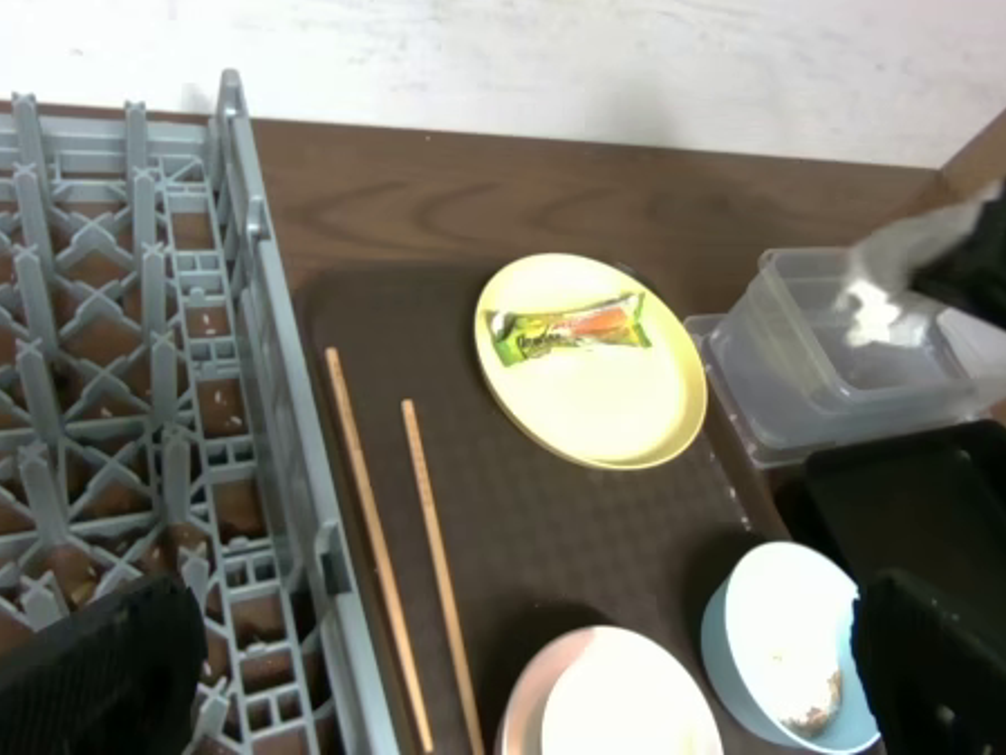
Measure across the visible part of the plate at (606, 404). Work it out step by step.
Physical span ≈ 18.6 cm
Edge pixels: (488, 282), (689, 443)
Span in the image = √((689 - 488)² + (443 - 282)²) = 258 px
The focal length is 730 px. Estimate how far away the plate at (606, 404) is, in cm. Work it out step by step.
Depth = focal length · physical span / span in the image = 730 · 18.6 / 258 = 52.6 cm
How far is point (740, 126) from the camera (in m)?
0.775
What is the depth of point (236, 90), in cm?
43.4
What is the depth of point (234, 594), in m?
0.356
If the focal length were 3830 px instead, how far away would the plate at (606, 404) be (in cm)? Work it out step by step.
Depth = focal length · physical span / span in the image = 3830 · 18.6 / 258 = 276.1 cm
